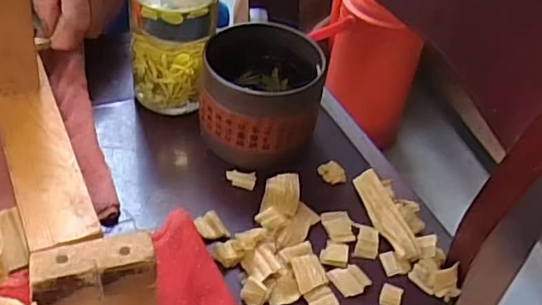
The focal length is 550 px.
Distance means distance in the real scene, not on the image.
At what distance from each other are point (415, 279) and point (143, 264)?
0.654 feet

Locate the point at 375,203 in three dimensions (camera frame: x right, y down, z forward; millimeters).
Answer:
(79, 39, 421)

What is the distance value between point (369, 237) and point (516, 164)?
121mm

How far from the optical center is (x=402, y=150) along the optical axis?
3.672 ft

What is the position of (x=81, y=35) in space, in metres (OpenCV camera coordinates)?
(-0.164, -0.101, 0.472)

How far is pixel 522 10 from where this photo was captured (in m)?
0.33

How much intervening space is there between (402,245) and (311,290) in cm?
7.8

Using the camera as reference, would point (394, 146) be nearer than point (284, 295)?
No

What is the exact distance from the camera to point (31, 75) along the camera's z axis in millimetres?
434

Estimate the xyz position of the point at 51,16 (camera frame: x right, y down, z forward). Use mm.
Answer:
(-193, -119, 480)

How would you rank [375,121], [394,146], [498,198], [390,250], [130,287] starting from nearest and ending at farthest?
[130,287] < [498,198] < [390,250] < [375,121] < [394,146]

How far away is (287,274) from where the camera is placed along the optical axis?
36.7cm

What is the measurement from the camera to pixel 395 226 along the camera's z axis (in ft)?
1.33

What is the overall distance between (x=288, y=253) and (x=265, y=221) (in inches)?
1.10

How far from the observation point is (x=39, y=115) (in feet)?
1.40

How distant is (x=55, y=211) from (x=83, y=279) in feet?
0.36

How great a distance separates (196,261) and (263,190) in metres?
0.10

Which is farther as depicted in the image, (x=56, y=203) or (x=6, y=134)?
(x=6, y=134)

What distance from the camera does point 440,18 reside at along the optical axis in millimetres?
388

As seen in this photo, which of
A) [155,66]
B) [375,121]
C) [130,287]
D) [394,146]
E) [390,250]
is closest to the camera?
[130,287]

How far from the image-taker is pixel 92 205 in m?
0.37

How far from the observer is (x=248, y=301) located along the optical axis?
1.159 ft

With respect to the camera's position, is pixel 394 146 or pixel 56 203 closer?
pixel 56 203
